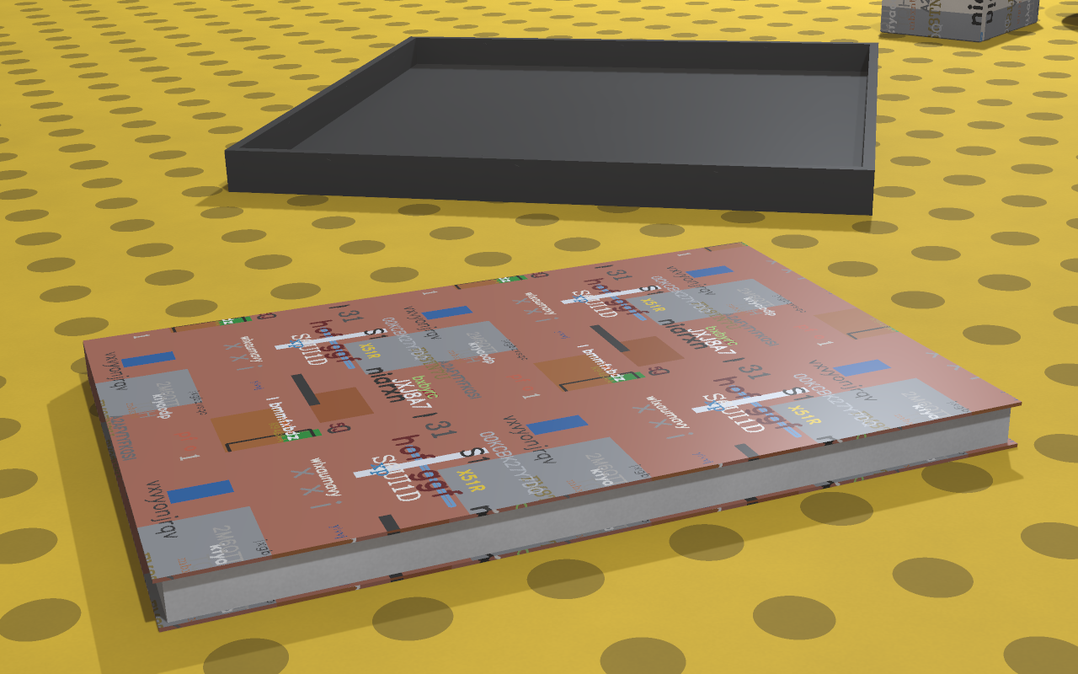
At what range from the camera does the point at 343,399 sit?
389mm

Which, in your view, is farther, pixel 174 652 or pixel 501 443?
pixel 501 443

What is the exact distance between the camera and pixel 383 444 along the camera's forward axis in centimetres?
36.3

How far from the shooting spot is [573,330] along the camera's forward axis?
16.98 inches

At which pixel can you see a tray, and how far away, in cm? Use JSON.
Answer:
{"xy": [585, 120], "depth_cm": 71.9}

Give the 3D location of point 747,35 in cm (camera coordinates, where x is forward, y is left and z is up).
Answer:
(93.8, -13.1, 18.9)

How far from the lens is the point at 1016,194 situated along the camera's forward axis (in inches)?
23.41

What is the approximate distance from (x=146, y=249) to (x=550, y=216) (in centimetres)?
15.3

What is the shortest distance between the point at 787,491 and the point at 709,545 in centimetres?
3.2

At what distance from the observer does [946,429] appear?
0.373 meters

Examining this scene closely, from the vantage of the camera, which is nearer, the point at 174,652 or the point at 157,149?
the point at 174,652

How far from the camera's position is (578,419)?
374mm

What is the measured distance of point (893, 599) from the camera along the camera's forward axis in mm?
315

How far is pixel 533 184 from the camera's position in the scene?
0.597 metres

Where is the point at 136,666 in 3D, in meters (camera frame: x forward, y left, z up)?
(0.299, 0.081, -0.066)

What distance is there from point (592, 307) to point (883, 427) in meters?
0.113

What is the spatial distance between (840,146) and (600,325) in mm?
267

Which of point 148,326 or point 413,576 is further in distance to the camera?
point 148,326
